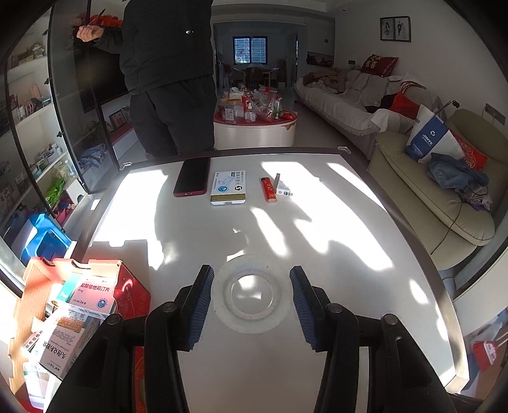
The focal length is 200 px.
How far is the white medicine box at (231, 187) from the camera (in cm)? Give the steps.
True size ≈ 6.9 cm
Edge pixels: (211, 188), (245, 187)
Apparent size = √((245 - 211)² + (188 - 187)²) = 34 px
Depth = focal length × true size / apparent size = 200 × 6.9 / 34 = 40.6 cm
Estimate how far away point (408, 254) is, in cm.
27.6
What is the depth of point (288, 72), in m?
4.506
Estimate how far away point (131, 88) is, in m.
0.466
